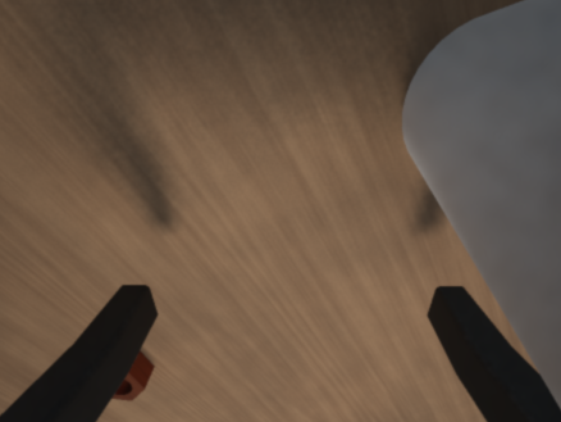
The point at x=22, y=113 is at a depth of 11.0 cm.
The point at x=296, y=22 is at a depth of 9.3 cm.
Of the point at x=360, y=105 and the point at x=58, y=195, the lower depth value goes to the point at x=360, y=105.
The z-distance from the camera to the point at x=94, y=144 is 11.4 cm.
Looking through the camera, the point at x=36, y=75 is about 10.4 cm away.
